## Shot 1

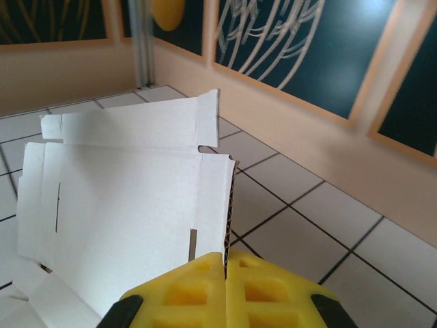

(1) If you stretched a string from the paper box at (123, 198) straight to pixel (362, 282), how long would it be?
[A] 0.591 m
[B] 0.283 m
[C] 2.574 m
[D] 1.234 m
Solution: B
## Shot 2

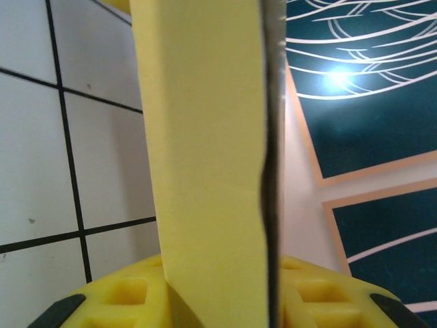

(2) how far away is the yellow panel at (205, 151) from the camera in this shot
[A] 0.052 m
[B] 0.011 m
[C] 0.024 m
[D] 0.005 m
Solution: A
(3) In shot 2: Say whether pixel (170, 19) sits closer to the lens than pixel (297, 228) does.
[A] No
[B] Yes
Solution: B
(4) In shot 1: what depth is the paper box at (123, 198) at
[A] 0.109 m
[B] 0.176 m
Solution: B
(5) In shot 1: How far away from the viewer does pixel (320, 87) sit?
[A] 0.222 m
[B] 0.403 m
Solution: B
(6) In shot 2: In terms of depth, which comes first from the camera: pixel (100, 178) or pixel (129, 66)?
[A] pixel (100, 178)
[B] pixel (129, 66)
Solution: A
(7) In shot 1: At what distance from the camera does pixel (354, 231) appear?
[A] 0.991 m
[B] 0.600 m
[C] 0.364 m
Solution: C
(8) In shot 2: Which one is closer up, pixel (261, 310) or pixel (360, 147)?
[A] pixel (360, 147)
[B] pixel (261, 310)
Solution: B
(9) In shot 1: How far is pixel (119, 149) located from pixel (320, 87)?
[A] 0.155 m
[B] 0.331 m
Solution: B
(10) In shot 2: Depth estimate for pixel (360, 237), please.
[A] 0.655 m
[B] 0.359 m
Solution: B
